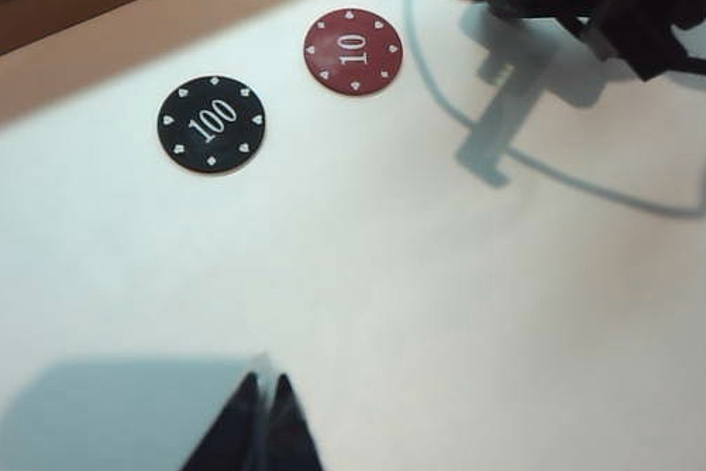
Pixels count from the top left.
Question: Advance the TCP 9 inches along its approach direction: would it remain short of the black chip at [209, 124]? Return a boolean.
Answer: False

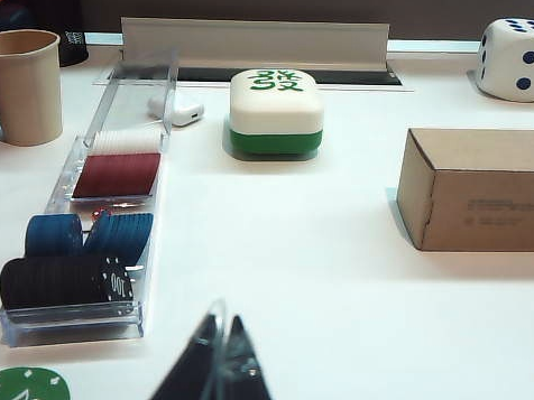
Question: Advance the TCP 20 inches along its approach direction: would it remain short of the white-and-green rounded case at [276, 111]? Return a boolean.
Answer: False

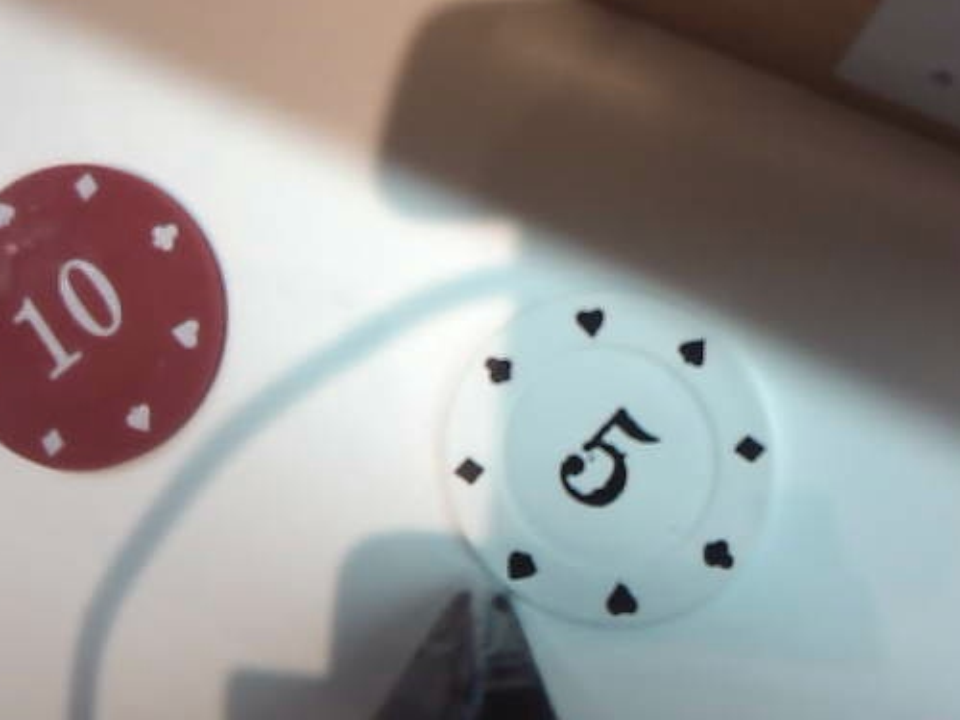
Question: Advance the TCP 0.4 inches along its approach direction: would it remain short of the dark red chip at [83, 313]? Return a boolean.
Answer: True

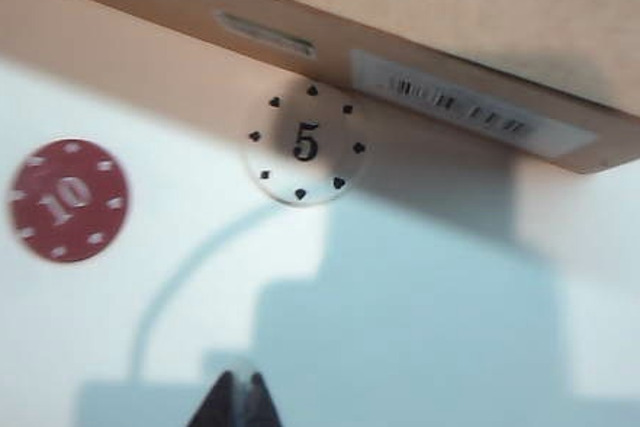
Question: Advance the TCP 7 inches along its approach direction: would it remain short of the white chip at [305, 145]? Return a boolean.
Answer: False

